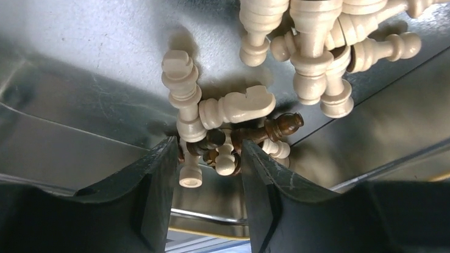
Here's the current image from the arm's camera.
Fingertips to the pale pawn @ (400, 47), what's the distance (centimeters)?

10.0 cm from the fingertips.

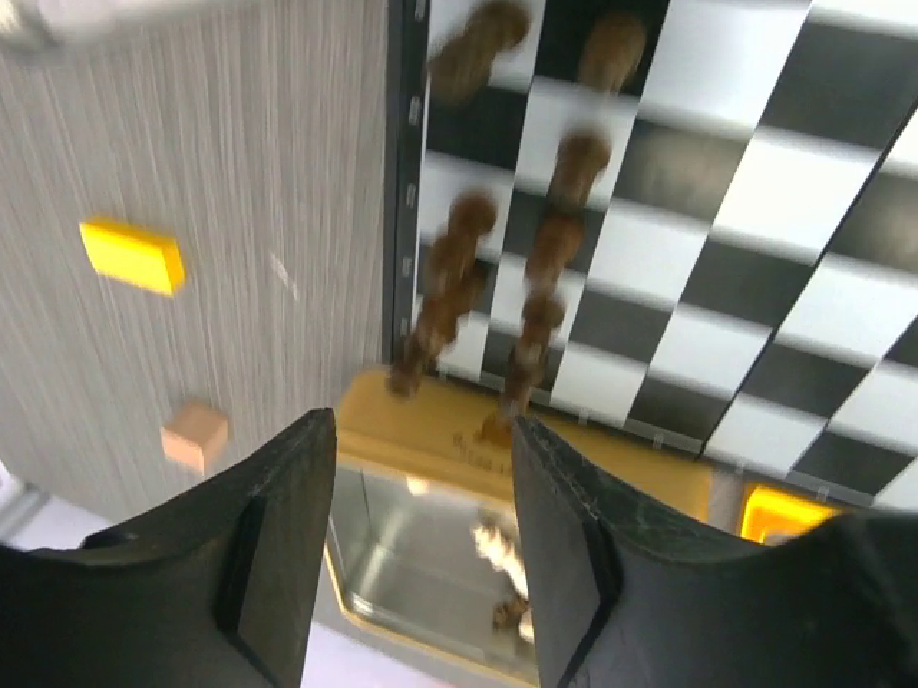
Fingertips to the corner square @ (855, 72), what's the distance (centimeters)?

13.8 cm from the fingertips.

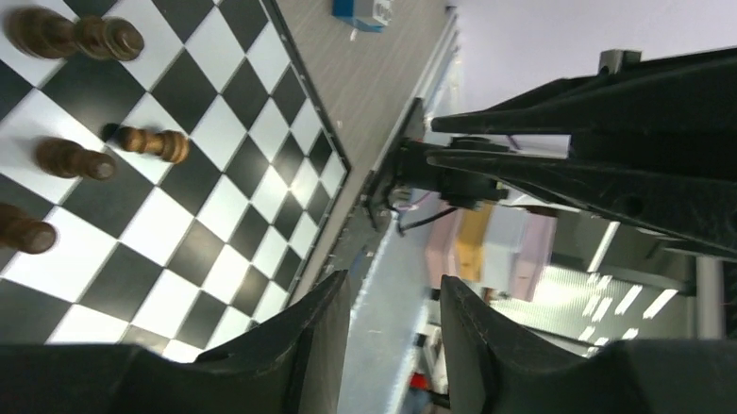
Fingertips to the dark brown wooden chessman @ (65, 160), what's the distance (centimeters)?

12.8 cm from the fingertips.

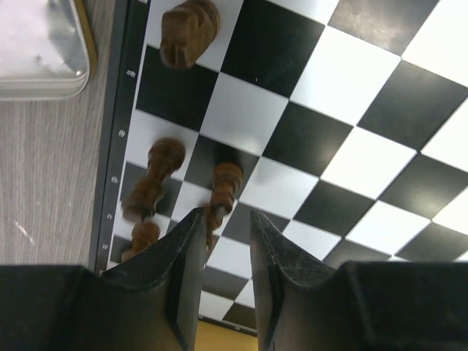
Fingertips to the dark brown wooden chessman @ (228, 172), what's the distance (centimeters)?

2.2 cm from the fingertips.

